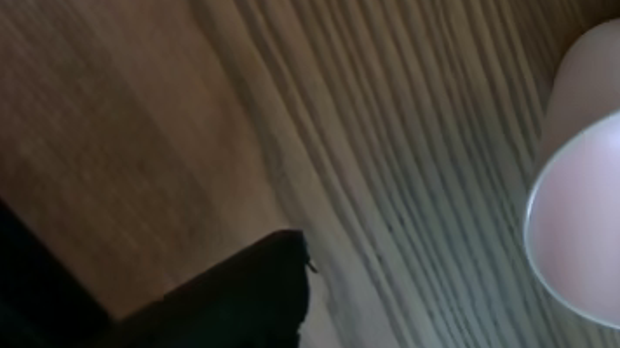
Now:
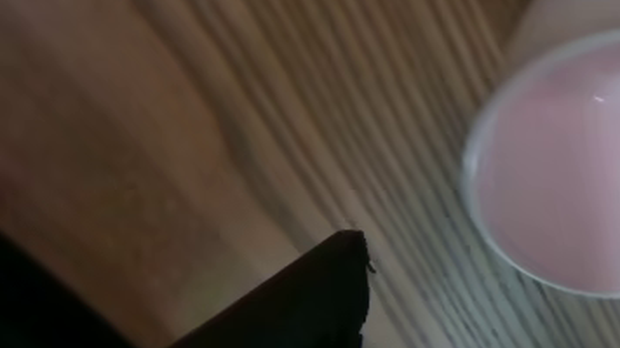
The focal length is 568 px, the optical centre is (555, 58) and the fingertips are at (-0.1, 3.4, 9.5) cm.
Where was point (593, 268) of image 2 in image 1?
[619, 304]
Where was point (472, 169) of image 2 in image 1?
[529, 206]
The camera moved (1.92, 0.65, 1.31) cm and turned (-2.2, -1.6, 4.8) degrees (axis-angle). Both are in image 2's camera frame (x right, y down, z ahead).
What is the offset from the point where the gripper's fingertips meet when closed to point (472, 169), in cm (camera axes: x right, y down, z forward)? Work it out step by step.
Same point in image 1: (529, 206)
Lens distortion: small
Without the rotation = (529, 206) rotated by (2.2, 1.6, -4.8) degrees = (556, 184)
Parallax in x = 556 - 472 = 84 px
Pixels from centre = 556 - 555 = 1 px
Depth = (focal length * move right - pixels from centre * move ahead) / parallax = (568 * 1.92 - 1 * 1.31) / 84 = (1090.56 - 1.31) / 84 = 1089.25 / 84 = 13.0 cm
Right of the camera = (x - centre x) * depth / focal length = (472 - 555) * 13.0 / 568 = -1.9 cm
Down from the camera = (y - centre y) * depth / focal length = (169 - 58) * 13.0 / 568 = 2.5 cm
Offset = (right, down, depth) - fingertips = (-1.9, 2.5, 13.0) - (-0.1, 3.4, 9.5) = (-1.8, -0.9, 3.5) cm
Between the fingers? no
